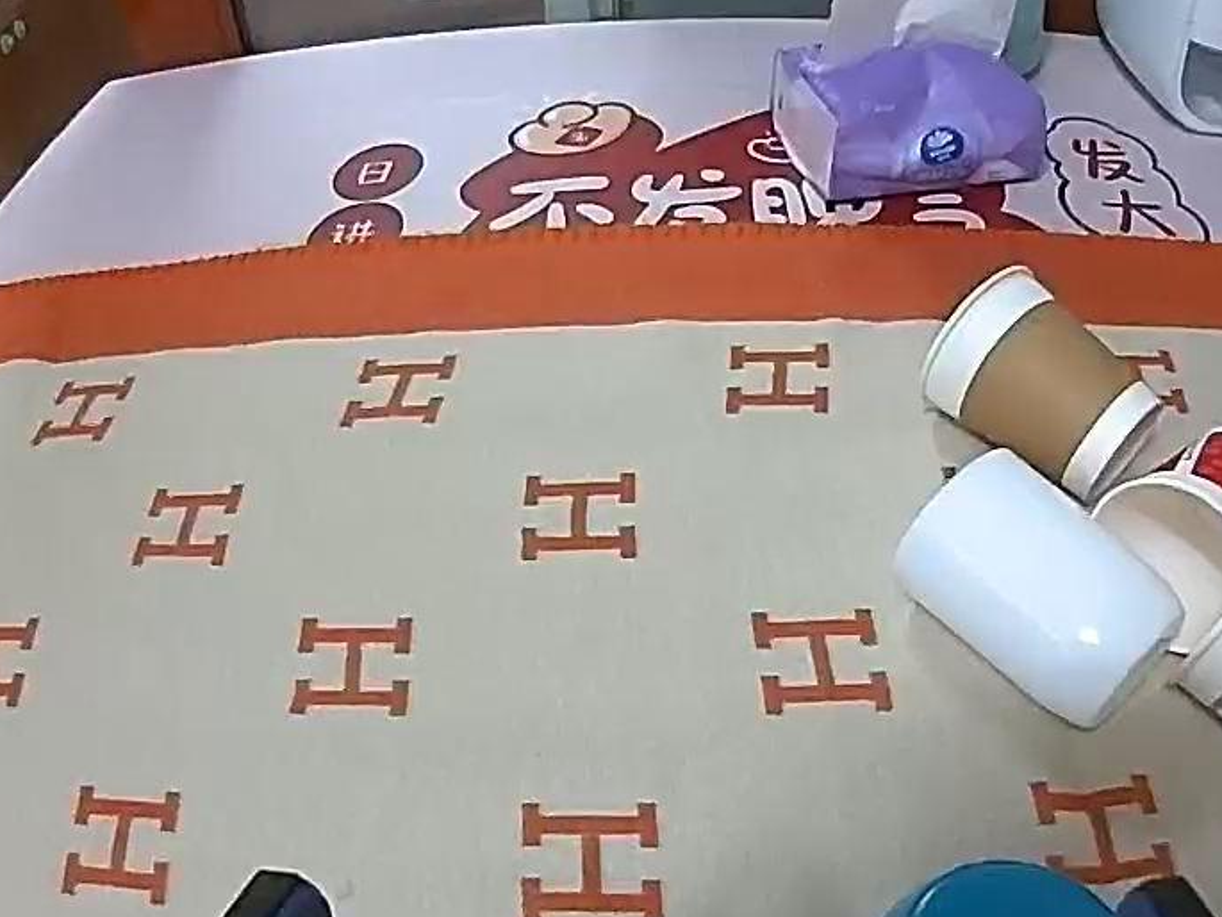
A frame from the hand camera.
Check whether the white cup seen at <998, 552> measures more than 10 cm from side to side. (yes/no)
No.

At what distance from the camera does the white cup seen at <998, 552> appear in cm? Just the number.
37.8

